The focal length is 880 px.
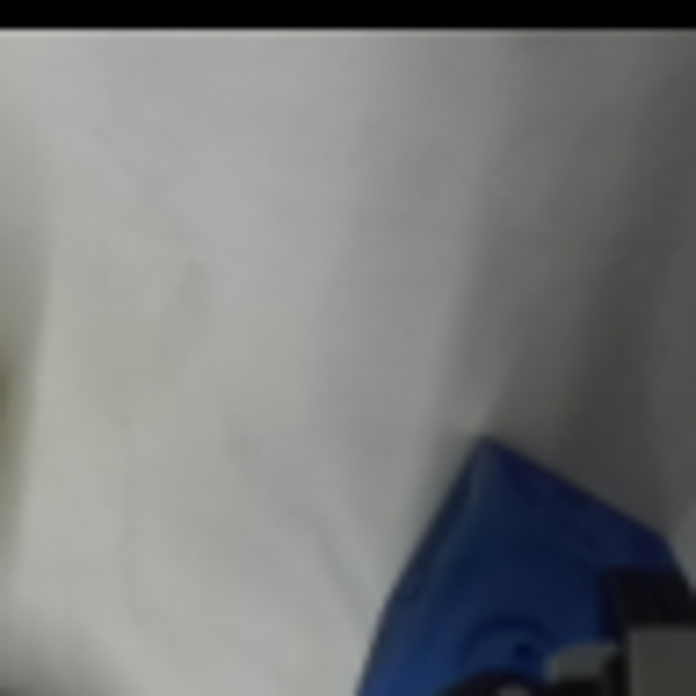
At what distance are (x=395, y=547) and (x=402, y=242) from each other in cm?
7.6

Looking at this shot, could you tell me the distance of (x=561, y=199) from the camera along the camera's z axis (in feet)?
0.67

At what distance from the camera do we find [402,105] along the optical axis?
0.21 metres

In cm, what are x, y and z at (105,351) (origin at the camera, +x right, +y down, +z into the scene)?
(-5.8, 0.2, 22.9)

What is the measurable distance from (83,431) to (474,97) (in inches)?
4.93

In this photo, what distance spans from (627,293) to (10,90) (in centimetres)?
14.7

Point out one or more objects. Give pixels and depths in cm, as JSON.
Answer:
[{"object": "blue cube", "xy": [503, 590], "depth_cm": 16.8}]

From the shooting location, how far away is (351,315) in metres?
0.22

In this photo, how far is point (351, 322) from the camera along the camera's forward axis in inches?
8.51

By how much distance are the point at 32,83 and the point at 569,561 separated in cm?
16.1

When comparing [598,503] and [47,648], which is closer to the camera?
[598,503]

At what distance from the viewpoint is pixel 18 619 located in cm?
24.4

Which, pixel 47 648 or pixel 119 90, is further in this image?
pixel 47 648

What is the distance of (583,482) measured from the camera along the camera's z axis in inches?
8.28

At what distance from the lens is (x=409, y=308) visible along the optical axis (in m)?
0.21

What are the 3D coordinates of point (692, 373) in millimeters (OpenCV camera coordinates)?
(82, 5, 202)

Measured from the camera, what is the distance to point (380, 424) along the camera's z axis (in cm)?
21.8
